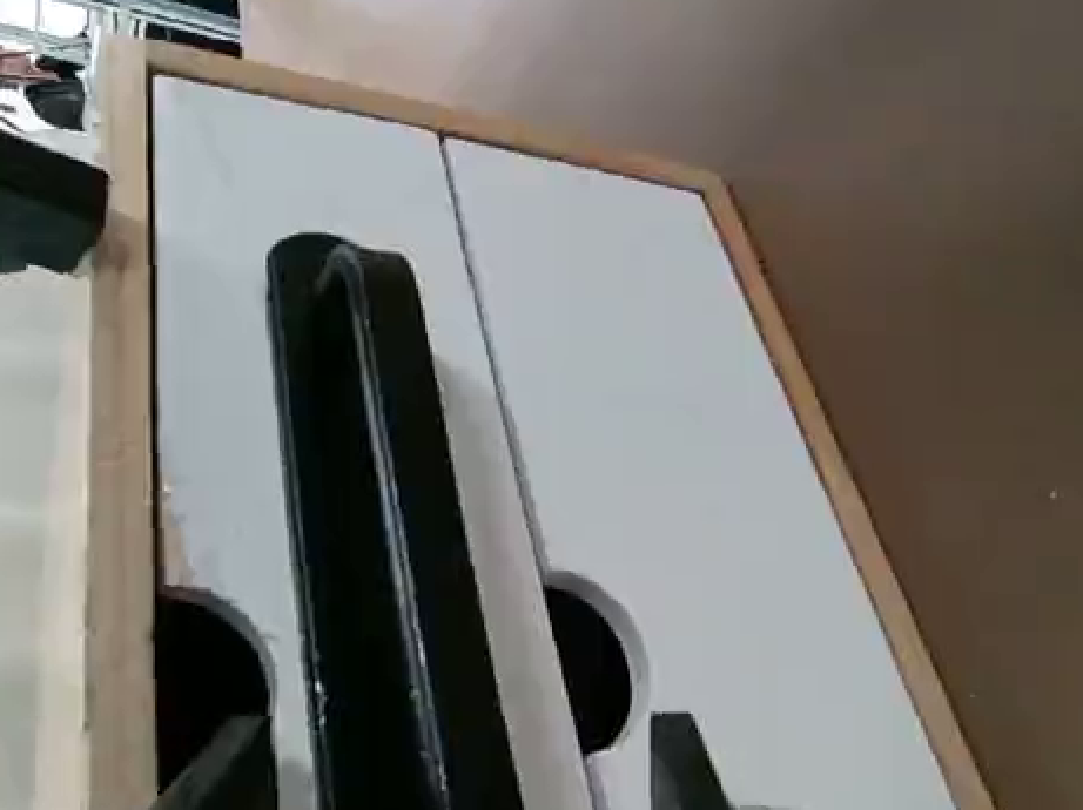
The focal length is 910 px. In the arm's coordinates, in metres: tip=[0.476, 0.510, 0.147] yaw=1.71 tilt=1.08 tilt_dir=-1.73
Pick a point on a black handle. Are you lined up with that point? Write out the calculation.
Black handle: at (377, 630)
Spot straight below the gripper: (467, 738)
Error right in the picture: about -0.016 m
Error up in the picture: about 0.017 m
Picture right, in the arm's axes = (cos(yaw), sin(yaw)) = (cos(1.71), sin(1.71)) = (-0.139, 0.990)
Picture up, in the arm's axes = (-sin(yaw), cos(yaw)) = (-0.990, -0.139)
Move = error right * picture right + error up * picture up = -0.016 * (-0.139, 0.990) + 0.017 * (-0.990, -0.139) = (-0.015, -0.018) m
New position = tip + move = (0.476, 0.510) + (-0.015, -0.018) = (0.461, 0.492) m
Distance to move = sqrt((-0.015)^2 + (-0.018)^2) = 0.023 m
Lined up (within 0.02 m)? 0.023 >= 0.02, so no
